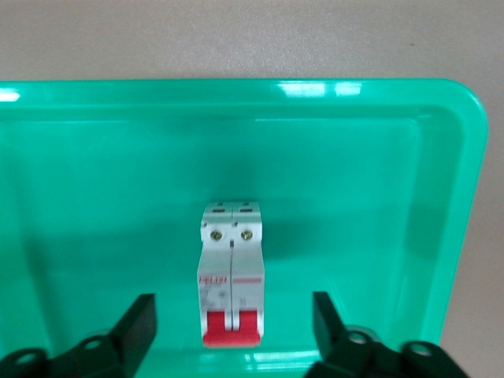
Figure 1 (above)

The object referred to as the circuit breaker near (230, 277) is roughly 89 mm long.
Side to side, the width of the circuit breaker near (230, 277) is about 35 mm.
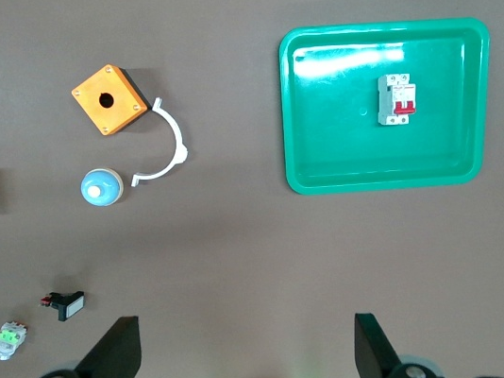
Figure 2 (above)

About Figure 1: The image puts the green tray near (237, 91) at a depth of 167 mm.
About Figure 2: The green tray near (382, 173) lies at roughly 630 mm from the camera.
